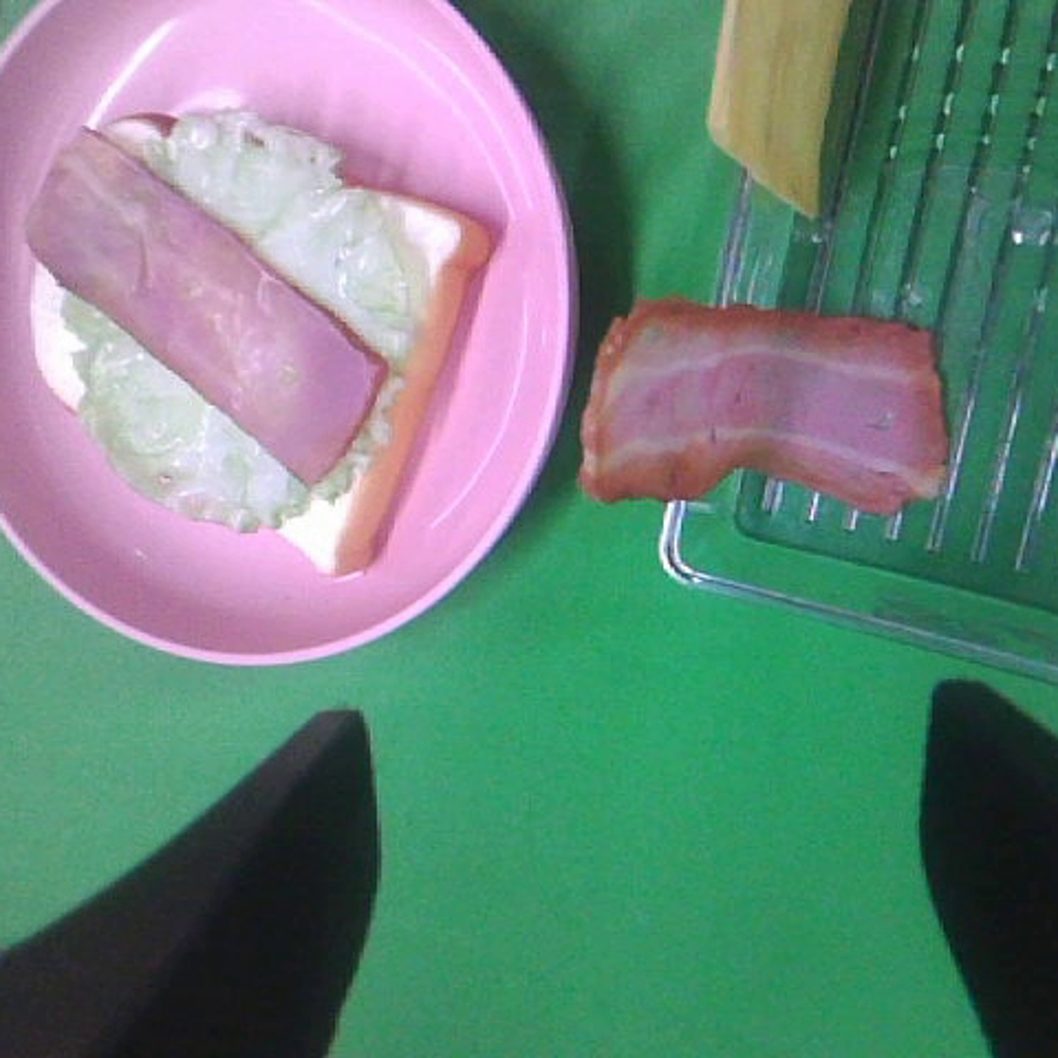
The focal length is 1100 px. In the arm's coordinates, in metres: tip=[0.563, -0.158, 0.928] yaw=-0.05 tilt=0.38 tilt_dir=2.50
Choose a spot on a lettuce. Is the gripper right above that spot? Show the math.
Lettuce: at (168, 430)
Where the gripper would land: (829, 508)
Offset right in the image ≈ -0.187 m
Offset up in the image ≈ 0.015 m
Image right, in the arm's axes = (cos(yaw), sin(yaw)) = (cos(-0.05), sin(-0.05)) = (0.999, -0.050)
Image up, in the arm's axes = (-sin(yaw), cos(yaw)) = (0.050, 0.999)
Move = offset right × image right + offset up × image up = -0.187 × (0.999, -0.050) + 0.015 × (0.050, 0.999) = (-0.186, 0.024) m
Goal = tip + move = (0.563, -0.158) + (-0.186, 0.024) = (0.377, -0.134) m
Distance to move = √((-0.186)² + 0.024²) = 0.188 m
Lined up (within 0.02 m)? 0.188 ≥ 0.02, so no
